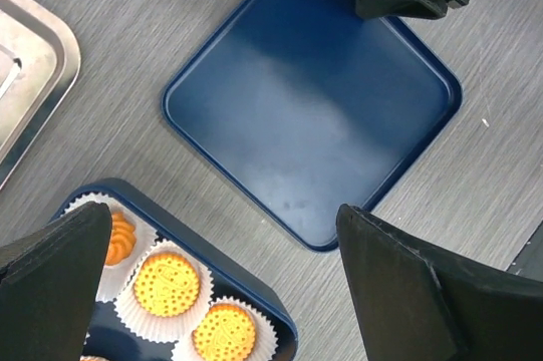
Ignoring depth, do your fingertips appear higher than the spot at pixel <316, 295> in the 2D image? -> yep
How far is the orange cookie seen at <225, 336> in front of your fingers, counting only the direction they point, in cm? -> 0.9 cm
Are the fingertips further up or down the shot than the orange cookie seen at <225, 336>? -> up
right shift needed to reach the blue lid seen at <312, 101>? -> yep
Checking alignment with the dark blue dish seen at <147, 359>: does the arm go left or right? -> left
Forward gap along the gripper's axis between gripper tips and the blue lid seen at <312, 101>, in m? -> 0.158 m
